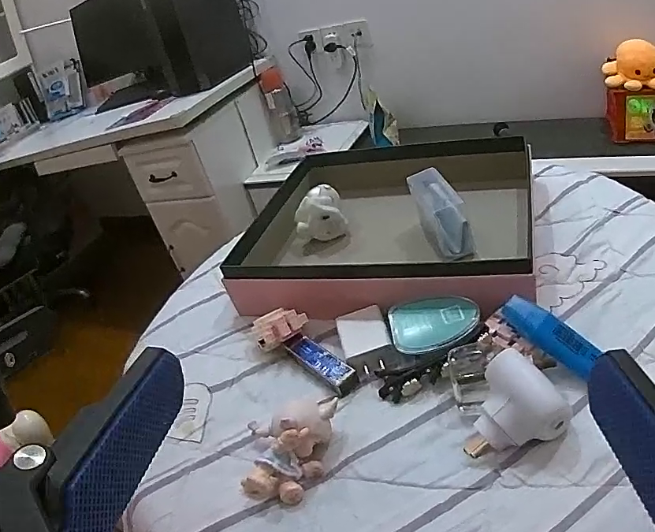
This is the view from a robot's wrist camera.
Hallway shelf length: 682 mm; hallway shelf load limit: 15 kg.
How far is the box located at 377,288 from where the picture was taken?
15.7 inches

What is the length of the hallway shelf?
The hallway shelf is 682 mm long.

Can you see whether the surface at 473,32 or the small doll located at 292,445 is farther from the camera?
the surface at 473,32

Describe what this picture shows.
Two dark blue gripper fingers reach over a striped white cloth with small toys and assorted items in front of an open box, with a desk in the background.

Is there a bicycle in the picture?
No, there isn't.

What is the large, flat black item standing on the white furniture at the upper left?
Monitor

